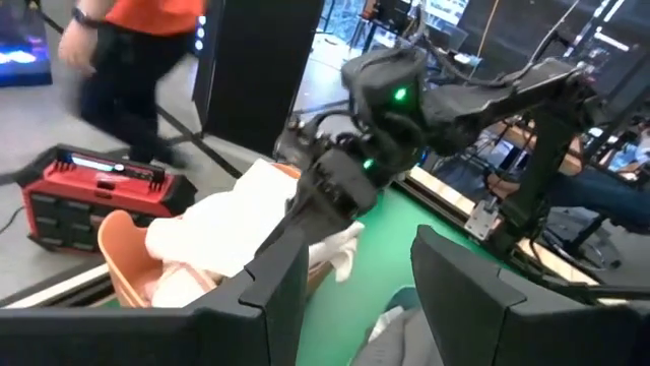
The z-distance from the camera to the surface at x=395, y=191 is 81.1 cm.
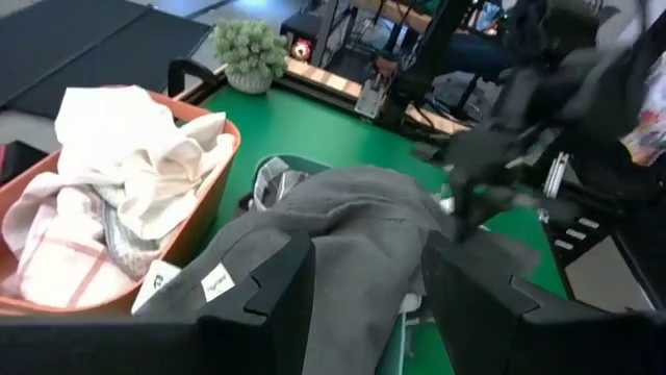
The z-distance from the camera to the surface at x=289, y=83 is 78.9 cm.
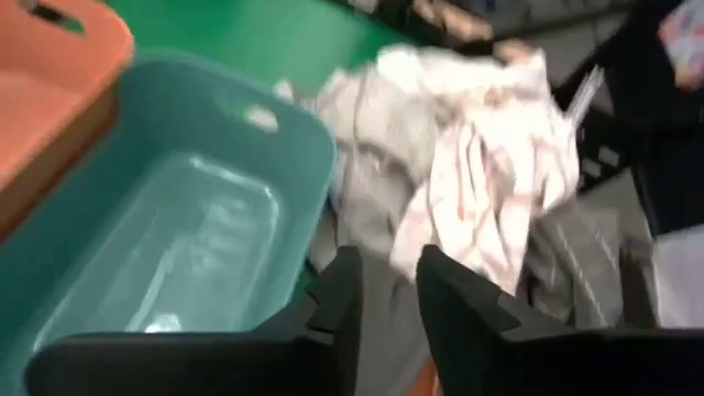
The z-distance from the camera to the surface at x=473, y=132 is 40.9 cm.
